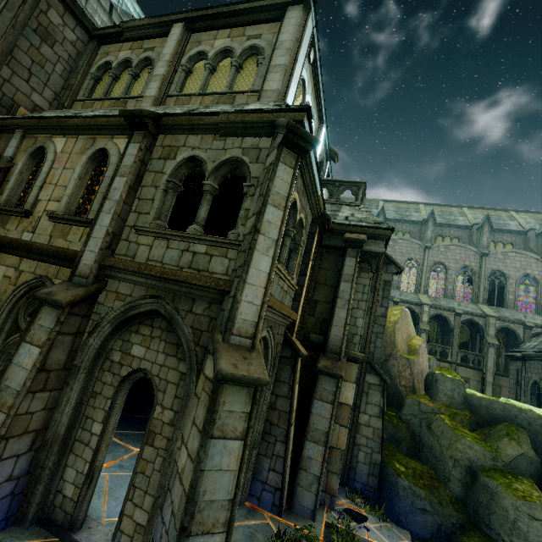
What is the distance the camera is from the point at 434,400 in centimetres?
1028

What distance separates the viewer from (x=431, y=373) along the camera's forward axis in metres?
11.5

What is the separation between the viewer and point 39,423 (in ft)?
16.0

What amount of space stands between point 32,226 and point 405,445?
13618mm

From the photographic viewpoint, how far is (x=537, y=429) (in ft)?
26.7

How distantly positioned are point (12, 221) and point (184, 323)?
6.02m

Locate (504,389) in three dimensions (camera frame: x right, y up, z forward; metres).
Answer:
(22.32, -11.38, 25.92)

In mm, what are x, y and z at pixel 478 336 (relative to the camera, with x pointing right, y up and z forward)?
(22779, -7220, 29812)

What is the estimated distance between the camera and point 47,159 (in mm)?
7312

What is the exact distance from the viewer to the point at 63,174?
7027 mm

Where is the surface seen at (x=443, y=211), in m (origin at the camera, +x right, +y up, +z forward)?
(26.31, 9.12, 41.38)

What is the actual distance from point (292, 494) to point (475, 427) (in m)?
6.80

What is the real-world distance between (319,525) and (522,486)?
17.6 feet

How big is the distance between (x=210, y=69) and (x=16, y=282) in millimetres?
8279

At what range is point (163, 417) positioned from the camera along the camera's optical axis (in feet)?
15.8

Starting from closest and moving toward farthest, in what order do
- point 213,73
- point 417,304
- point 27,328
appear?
point 27,328, point 213,73, point 417,304

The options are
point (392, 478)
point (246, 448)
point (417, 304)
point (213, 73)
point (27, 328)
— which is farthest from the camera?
point (417, 304)

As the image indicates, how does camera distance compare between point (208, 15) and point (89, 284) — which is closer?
point (89, 284)

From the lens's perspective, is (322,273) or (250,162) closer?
(250,162)

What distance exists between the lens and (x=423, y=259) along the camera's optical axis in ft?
110

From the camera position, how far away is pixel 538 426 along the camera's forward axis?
8.14m

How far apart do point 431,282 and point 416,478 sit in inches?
1824
